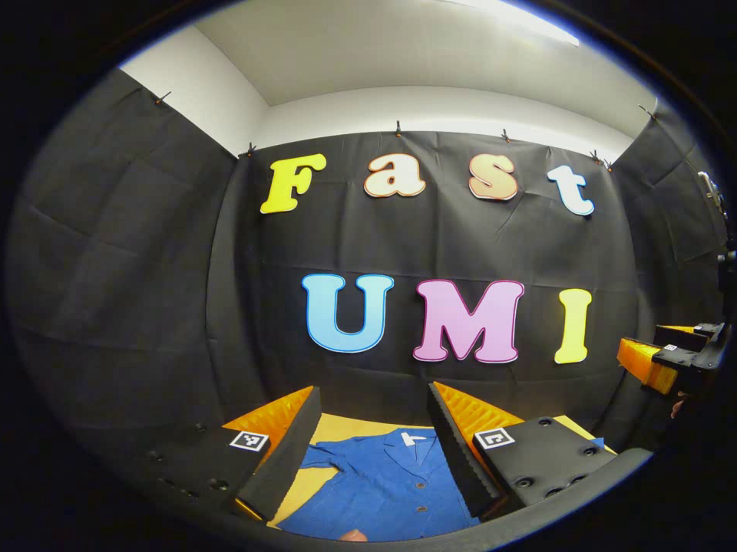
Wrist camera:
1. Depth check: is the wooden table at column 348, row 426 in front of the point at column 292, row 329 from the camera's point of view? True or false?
true
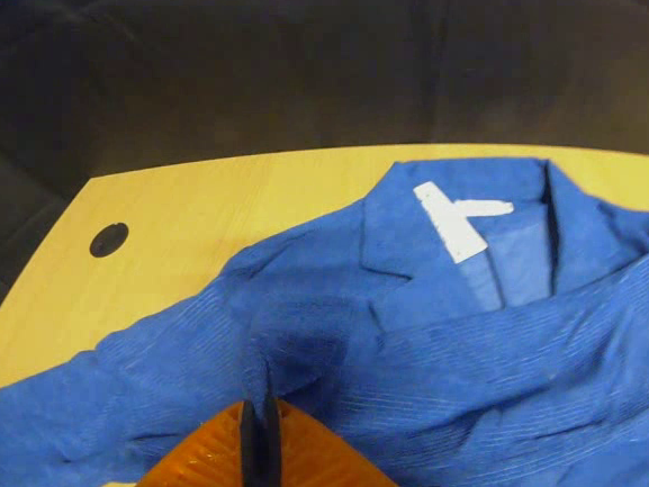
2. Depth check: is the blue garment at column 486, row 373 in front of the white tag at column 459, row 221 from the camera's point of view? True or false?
true
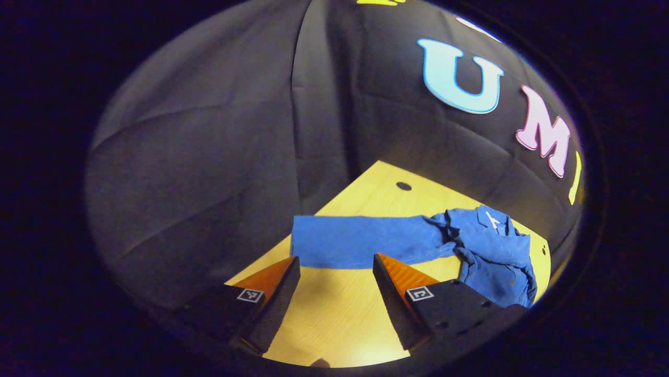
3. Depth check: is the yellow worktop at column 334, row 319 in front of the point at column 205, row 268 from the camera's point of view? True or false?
true
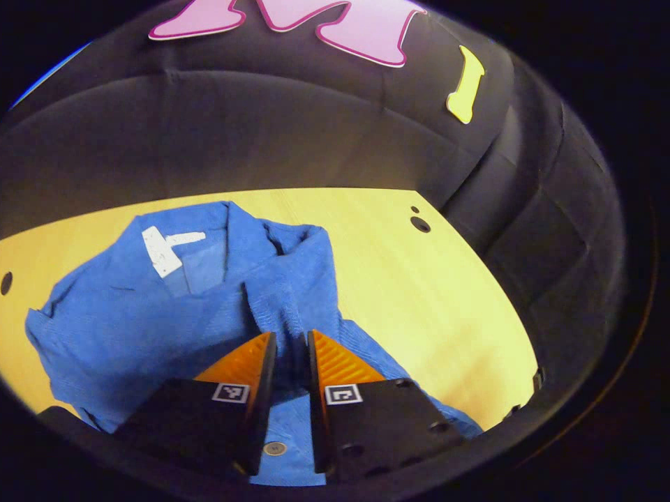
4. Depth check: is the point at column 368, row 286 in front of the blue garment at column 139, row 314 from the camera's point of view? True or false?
false
